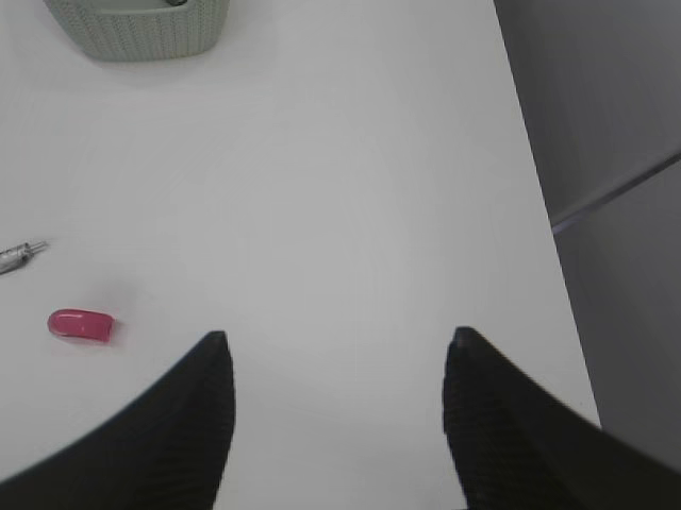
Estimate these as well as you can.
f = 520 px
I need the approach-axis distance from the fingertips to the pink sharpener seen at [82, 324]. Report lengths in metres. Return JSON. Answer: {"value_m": 0.205}
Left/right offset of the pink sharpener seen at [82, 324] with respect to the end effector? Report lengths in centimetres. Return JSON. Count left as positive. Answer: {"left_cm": 17.0}
